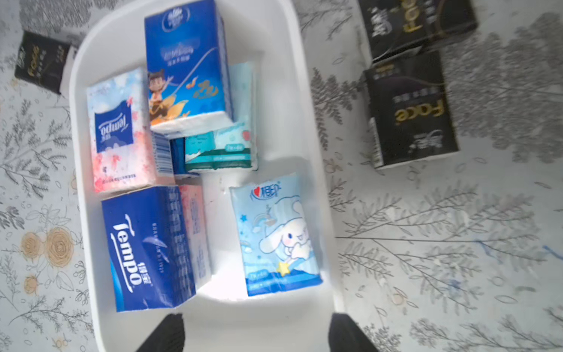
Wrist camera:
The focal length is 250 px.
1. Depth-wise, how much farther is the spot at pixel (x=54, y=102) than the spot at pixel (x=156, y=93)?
0.091 m.
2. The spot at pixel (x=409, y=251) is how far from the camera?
0.188 m.
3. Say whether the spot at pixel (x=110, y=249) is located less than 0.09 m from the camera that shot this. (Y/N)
N.
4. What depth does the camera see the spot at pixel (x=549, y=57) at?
0.183 m.
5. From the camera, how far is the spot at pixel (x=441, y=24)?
0.172 m.
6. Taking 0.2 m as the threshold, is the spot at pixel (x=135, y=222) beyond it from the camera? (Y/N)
N.
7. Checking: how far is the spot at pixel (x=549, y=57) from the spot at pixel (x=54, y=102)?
0.418 m.
